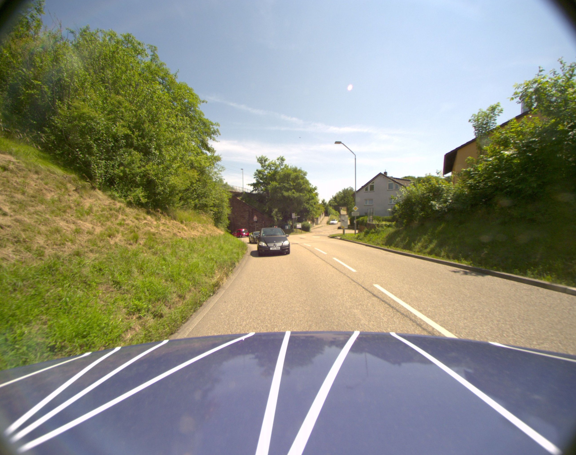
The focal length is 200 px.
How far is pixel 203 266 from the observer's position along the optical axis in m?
6.07

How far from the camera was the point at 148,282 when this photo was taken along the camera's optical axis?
13.0ft

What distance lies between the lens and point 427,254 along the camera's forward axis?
954 centimetres

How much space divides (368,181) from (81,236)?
44.7 m

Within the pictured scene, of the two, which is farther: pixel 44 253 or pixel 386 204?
pixel 386 204

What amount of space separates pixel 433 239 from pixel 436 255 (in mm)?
1323

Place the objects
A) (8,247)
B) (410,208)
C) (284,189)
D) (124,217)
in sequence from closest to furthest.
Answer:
(8,247)
(124,217)
(410,208)
(284,189)

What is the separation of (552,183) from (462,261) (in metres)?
4.21

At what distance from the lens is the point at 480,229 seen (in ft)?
27.3

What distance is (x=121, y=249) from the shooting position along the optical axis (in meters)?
4.61

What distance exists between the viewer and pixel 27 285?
2548 millimetres

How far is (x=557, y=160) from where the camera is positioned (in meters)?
6.35

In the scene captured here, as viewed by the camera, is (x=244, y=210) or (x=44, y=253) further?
(x=244, y=210)

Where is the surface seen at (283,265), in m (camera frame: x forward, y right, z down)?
(8.94, -0.21, 1.68)

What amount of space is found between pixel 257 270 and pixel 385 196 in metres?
39.7

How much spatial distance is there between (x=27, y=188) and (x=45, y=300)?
3.80 m

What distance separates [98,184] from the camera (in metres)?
6.01

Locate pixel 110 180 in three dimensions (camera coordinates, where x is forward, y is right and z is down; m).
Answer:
(6.80, -5.90, -1.57)

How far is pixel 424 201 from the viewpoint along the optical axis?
12.0 m

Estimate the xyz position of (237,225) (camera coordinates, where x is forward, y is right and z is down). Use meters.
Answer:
(42.83, -10.53, -0.32)

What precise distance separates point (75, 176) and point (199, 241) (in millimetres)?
4123

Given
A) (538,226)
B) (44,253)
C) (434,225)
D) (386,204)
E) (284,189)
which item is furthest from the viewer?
(386,204)

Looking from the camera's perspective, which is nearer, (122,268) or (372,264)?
(122,268)
